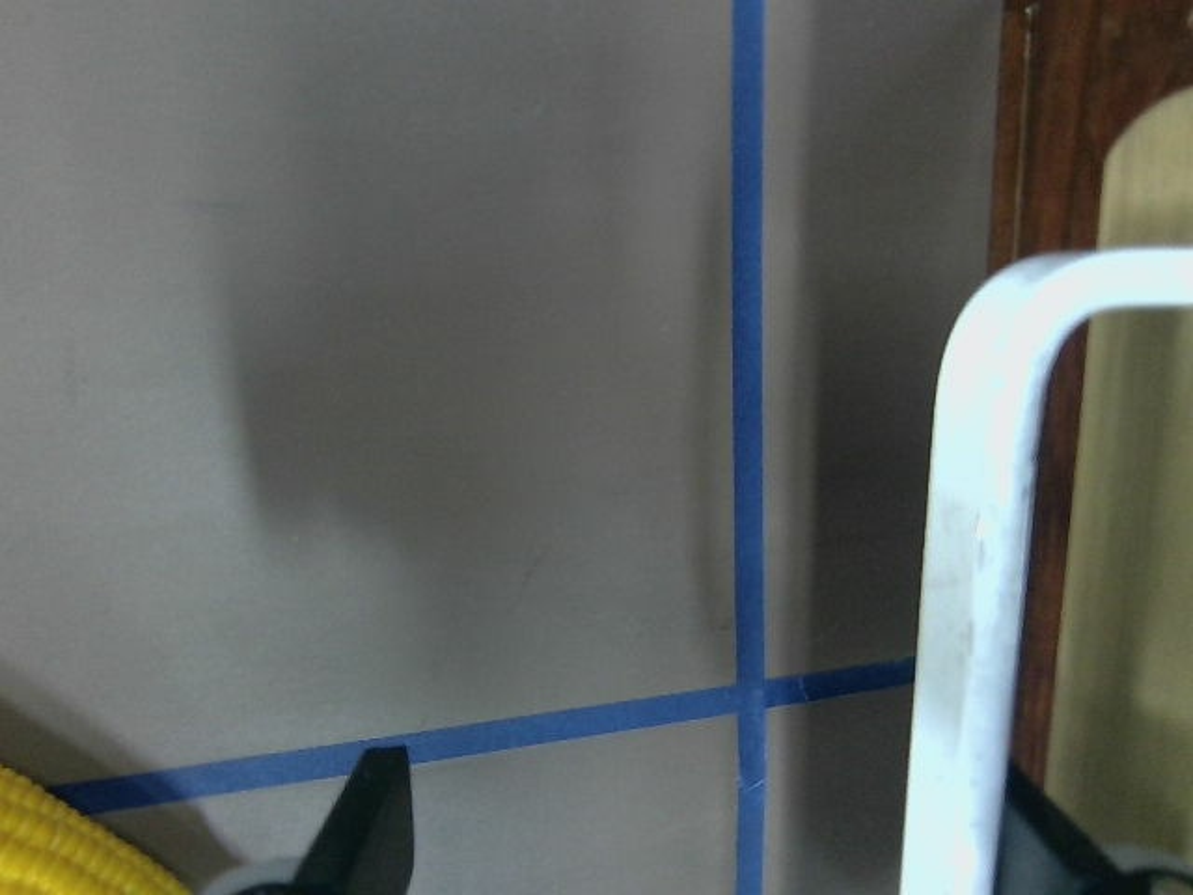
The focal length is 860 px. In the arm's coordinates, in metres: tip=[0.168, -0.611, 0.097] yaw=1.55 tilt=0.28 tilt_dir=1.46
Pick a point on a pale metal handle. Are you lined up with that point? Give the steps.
Pale metal handle: pixel (981, 560)
Where the gripper would land: (551, 600)
Gap right in the picture ≈ 0.041 m
Gap up in the picture ≈ 0.042 m
Picture right, in the arm's axes = (cos(yaw), sin(yaw)) = (cos(1.55), sin(1.55)) = (0.021, 1.000)
Picture up, in the arm's axes = (-sin(yaw), cos(yaw)) = (-1.000, 0.021)
Move = gap right × picture right + gap up × picture up = 0.041 × (0.021, 1.000) + 0.042 × (-1.000, 0.021) = (-0.041, 0.042) m
Goal = tip + move = (0.168, -0.611) + (-0.041, 0.042) = (0.127, -0.569) m
Distance to move = √((-0.041)² + 0.042²) = 0.059 m
Lined up (within 0.02 m)? 0.059 ≥ 0.02, so no
